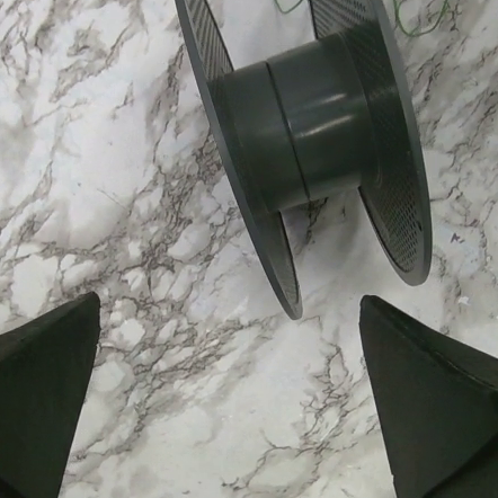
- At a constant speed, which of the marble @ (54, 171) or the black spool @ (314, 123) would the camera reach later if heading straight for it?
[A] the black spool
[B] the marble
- [B] the marble
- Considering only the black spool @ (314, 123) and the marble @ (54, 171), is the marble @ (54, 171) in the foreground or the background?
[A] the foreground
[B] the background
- [B] the background
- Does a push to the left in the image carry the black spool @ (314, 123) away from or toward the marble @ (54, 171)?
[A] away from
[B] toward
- [B] toward
